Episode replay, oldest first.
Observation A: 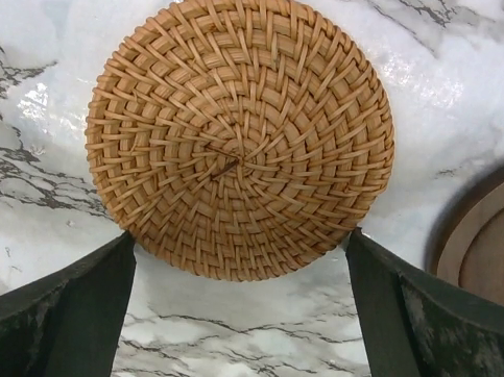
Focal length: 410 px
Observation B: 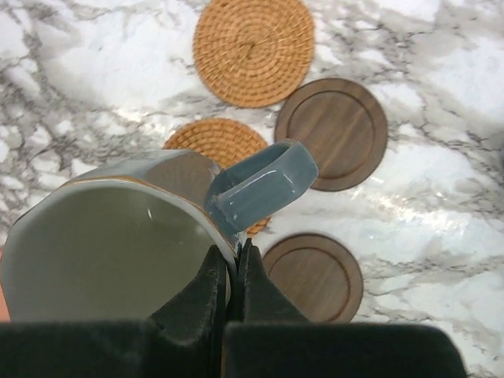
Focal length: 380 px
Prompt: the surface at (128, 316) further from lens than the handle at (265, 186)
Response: yes

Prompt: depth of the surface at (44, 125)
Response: 337 millimeters

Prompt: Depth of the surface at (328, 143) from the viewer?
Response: 309 millimeters

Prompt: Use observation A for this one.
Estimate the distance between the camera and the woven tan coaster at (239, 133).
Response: 130 millimeters

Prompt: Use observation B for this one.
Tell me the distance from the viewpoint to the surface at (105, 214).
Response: 162 millimeters

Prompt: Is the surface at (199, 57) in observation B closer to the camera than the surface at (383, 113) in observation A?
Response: no

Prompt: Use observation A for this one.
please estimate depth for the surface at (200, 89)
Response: 126 millimeters

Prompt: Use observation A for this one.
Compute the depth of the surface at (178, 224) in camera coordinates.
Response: 143 millimeters

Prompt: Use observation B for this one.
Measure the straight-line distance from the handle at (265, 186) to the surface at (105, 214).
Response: 77 millimeters

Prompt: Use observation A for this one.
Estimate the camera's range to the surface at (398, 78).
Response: 128 millimeters

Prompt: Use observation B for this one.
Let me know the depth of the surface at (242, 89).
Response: 314 millimeters

